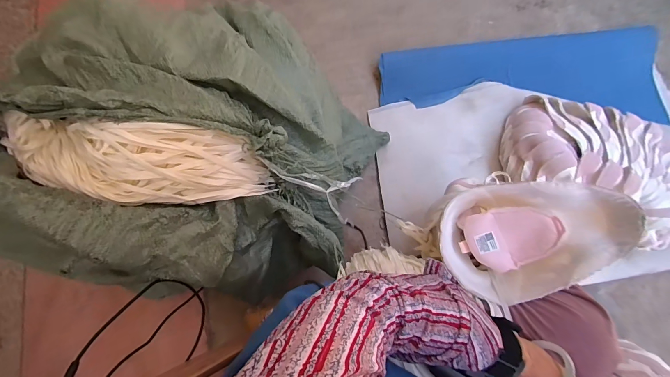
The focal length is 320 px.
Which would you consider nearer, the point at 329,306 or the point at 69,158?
the point at 329,306

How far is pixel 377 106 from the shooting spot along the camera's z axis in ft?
3.05

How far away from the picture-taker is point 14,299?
87.4 centimetres

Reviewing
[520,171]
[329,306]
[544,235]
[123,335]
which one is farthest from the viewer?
[123,335]

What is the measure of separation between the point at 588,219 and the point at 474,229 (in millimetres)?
122

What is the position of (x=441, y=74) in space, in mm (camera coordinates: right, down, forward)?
(304, -326, 904)

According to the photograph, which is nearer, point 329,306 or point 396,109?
point 329,306

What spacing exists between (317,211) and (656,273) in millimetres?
881

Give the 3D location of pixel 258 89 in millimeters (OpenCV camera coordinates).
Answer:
(-117, -150, 478)

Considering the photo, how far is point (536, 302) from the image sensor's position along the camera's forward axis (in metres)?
0.39

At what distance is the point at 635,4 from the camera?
1018mm

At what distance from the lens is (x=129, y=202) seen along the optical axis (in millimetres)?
450

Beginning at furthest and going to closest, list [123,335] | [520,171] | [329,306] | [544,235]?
[123,335]
[520,171]
[544,235]
[329,306]

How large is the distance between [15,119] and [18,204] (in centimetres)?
18.1

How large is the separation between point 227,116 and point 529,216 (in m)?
0.43

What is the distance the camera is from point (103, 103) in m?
0.40

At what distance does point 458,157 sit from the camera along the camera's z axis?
893mm

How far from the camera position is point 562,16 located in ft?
3.37

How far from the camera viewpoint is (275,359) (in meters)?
0.18

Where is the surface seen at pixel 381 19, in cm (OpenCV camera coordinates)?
(14.3, -52.3, 97.3)

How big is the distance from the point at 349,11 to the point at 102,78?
795 mm

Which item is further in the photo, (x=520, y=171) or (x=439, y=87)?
(x=439, y=87)

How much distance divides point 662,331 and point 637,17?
0.96 metres
